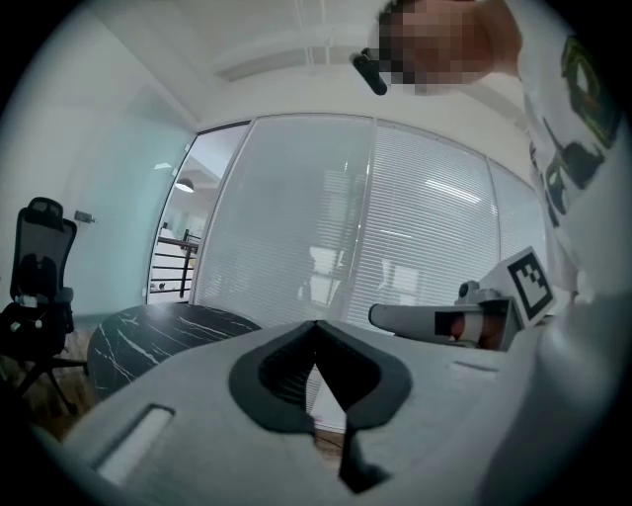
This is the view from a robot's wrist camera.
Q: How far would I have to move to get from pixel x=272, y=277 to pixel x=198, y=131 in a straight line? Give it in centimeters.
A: 195 cm
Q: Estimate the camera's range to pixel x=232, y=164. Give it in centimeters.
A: 105 cm
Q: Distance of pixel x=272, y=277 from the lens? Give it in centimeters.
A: 89 cm
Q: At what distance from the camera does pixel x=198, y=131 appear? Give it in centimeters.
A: 119 cm
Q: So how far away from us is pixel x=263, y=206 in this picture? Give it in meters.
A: 0.96 m
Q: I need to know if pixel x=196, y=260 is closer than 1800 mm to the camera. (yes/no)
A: Yes
